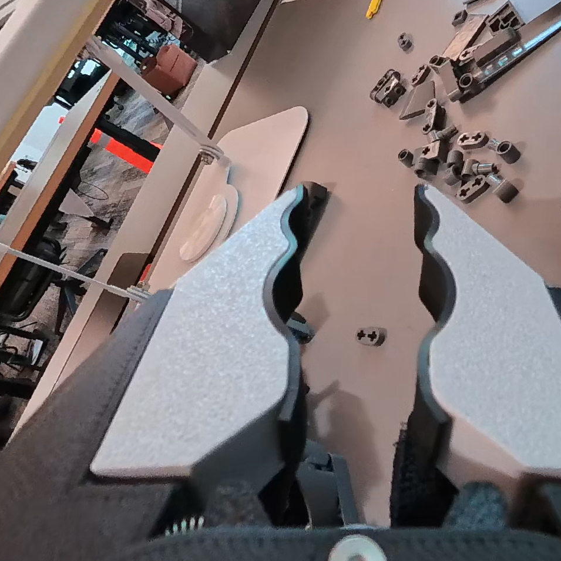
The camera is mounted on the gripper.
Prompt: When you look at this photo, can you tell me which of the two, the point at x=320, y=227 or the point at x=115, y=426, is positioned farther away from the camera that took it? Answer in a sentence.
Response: The point at x=320, y=227, it's more distant.

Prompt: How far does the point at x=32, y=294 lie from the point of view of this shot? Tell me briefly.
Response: Estimated at 3239 mm.

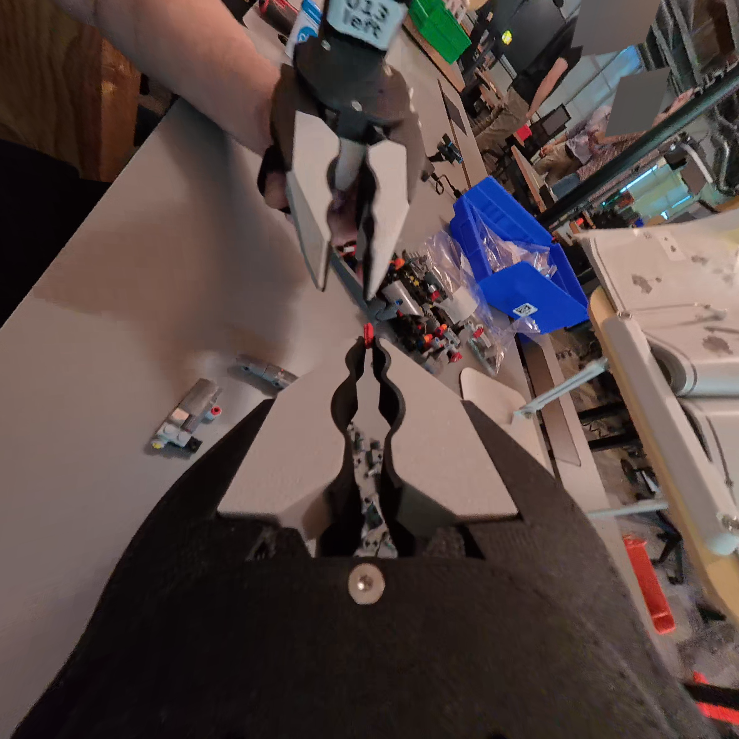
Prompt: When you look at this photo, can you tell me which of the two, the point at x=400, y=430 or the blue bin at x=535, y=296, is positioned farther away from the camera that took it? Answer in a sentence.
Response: The blue bin at x=535, y=296, it's more distant.

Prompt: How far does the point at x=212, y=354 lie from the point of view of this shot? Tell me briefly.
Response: Estimated at 222 mm.

